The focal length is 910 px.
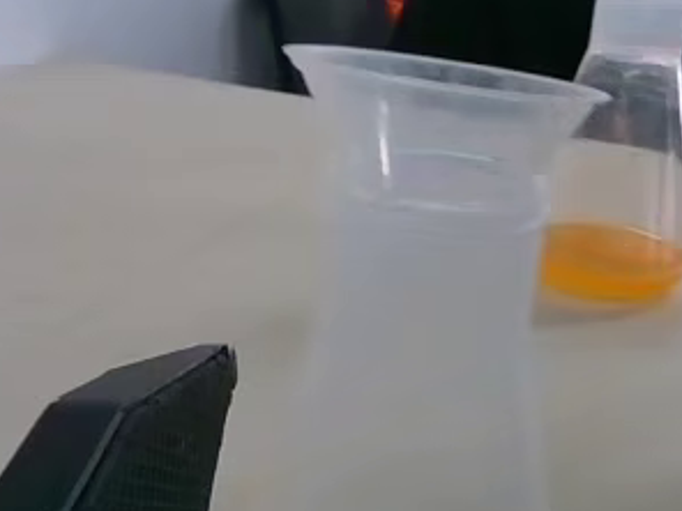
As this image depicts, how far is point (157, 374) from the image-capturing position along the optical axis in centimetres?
9.0

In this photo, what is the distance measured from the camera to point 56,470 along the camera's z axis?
0.229 feet

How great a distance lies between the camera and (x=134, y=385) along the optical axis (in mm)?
84

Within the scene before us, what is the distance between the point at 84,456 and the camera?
71 mm

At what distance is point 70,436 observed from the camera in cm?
7.4
